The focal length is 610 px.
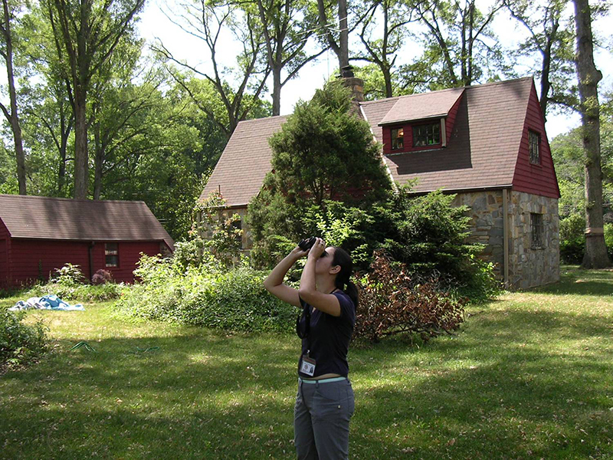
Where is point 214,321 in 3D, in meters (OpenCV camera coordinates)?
(-1.86, 1.84, 12.26)

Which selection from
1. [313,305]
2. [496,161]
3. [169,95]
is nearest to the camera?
[313,305]

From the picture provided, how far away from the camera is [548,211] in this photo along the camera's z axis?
2016 centimetres

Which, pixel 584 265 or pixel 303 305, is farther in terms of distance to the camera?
pixel 584 265

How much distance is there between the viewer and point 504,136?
18141mm

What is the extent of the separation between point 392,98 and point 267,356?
48.7ft

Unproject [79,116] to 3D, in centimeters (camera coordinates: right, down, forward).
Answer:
(-1084, -539, 2909)

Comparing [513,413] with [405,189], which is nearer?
[513,413]

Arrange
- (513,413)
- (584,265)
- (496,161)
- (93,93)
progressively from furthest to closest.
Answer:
1. (93,93)
2. (584,265)
3. (496,161)
4. (513,413)

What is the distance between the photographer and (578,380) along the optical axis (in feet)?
23.3

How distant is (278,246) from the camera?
14.9 m

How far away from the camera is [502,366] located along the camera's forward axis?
26.3 ft

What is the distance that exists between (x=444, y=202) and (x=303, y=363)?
11821 millimetres

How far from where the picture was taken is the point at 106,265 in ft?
87.2

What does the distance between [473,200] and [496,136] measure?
2.53m

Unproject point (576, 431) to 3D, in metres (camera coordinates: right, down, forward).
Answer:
(2.40, 1.79, 5.42)

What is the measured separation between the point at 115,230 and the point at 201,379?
2069 cm

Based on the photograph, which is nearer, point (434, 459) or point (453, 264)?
point (434, 459)

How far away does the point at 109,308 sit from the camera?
15883 mm

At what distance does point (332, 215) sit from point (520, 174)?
626 cm

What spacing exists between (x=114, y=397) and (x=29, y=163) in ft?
147

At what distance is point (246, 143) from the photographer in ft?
78.0

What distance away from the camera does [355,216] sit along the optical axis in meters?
14.5
